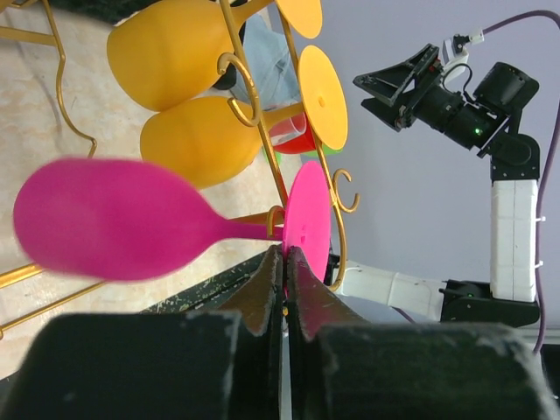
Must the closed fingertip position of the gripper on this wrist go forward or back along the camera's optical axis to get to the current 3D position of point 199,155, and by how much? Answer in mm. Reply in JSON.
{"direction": "forward", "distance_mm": 131}

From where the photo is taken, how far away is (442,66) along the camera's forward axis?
1.649ft

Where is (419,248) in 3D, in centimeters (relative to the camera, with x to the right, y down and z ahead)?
(35.4, 9.8, 89.3)

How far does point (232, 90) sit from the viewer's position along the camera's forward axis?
2.310 ft

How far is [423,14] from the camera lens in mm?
800

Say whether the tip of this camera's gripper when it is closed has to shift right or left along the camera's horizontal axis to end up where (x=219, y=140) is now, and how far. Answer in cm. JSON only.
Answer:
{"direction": "left", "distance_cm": 5.3}

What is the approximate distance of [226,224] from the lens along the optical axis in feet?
0.526

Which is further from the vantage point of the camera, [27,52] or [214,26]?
[27,52]

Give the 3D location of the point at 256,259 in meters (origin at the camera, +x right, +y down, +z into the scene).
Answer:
(-0.057, 0.102, 0.712)

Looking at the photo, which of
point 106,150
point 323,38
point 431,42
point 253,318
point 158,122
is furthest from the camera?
point 323,38

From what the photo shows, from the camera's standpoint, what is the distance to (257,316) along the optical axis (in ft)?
0.248

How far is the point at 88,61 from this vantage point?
0.455m

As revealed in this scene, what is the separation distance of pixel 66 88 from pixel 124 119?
81mm

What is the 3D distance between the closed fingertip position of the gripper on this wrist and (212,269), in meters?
0.467

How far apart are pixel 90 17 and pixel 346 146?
25.70 inches

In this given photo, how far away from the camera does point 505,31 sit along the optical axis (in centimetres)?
72.9

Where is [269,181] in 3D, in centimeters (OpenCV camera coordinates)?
(-3.6, -6.7, 79.2)

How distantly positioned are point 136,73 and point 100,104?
0.221 m

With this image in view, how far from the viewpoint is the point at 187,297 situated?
0.545 meters

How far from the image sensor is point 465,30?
30.18 inches

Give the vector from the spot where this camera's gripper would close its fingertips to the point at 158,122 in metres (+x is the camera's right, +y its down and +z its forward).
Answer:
(-0.110, -0.096, 0.147)

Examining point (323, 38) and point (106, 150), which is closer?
point (106, 150)

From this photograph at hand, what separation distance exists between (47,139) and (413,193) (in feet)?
2.549

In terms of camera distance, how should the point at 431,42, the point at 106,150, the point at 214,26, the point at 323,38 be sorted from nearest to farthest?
the point at 214,26 → the point at 106,150 → the point at 431,42 → the point at 323,38

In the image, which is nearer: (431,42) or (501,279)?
(501,279)

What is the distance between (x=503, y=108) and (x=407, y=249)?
0.506 metres

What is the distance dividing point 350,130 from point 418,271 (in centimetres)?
41.9
